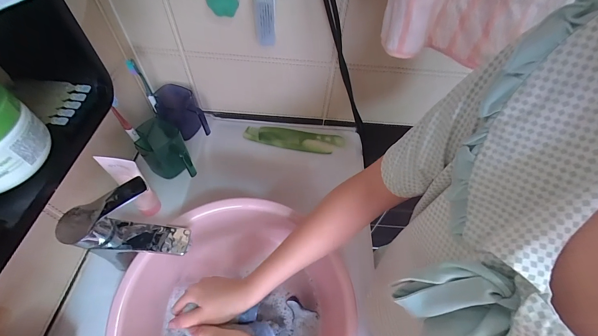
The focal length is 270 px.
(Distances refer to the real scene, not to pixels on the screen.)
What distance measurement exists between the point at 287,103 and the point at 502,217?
1.682ft

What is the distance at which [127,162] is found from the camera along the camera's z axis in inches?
15.94

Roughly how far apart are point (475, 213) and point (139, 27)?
0.608m

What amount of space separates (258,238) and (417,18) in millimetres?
442

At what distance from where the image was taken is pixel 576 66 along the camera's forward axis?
0.159 m

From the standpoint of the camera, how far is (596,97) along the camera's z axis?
155 millimetres

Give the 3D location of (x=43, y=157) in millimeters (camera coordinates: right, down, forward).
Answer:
(-228, -9, 242)

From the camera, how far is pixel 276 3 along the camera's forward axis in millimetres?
441

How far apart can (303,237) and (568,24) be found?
0.319 metres

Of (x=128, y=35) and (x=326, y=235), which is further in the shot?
(x=128, y=35)

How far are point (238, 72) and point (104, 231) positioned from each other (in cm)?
38.1

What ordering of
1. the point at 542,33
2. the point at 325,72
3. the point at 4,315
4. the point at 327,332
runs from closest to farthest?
the point at 542,33
the point at 4,315
the point at 327,332
the point at 325,72

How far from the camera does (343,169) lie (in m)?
0.627

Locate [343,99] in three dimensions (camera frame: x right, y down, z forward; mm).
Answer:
(103, -156, 619)

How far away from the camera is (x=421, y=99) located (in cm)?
60.5

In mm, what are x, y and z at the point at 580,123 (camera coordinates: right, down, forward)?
(167, -26, 161)

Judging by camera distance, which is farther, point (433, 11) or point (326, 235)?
point (326, 235)

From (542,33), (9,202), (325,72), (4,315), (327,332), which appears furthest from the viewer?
(325,72)

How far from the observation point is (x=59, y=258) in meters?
0.401

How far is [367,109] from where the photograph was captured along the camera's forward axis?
0.639 meters

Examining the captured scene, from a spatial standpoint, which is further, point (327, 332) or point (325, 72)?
point (325, 72)

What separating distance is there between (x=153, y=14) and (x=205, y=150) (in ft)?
0.904

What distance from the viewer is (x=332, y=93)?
0.606 m
